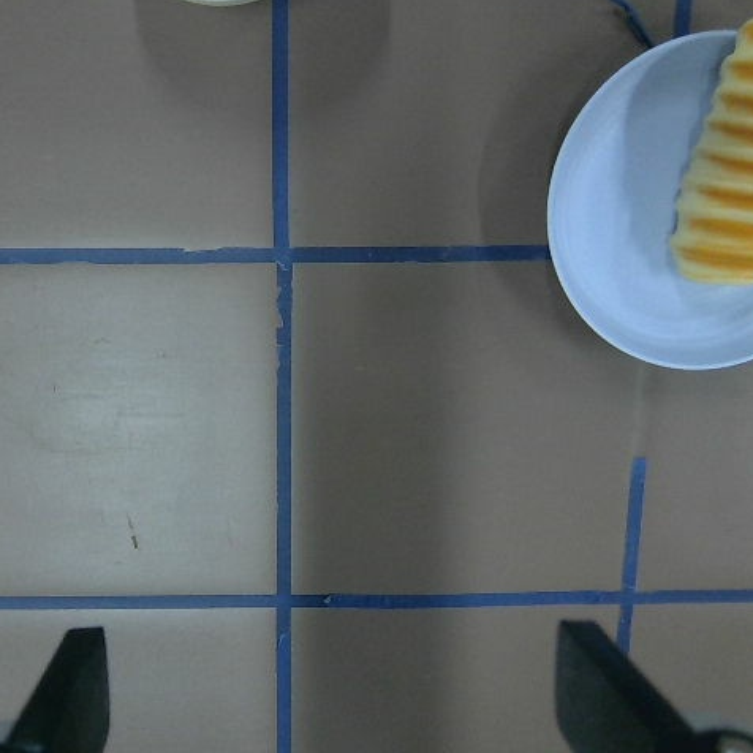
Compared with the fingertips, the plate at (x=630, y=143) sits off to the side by 210 mm right.
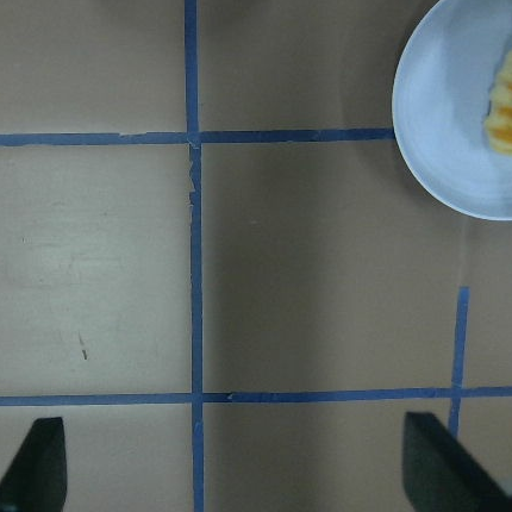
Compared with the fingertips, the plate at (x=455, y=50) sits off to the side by 207 mm right.
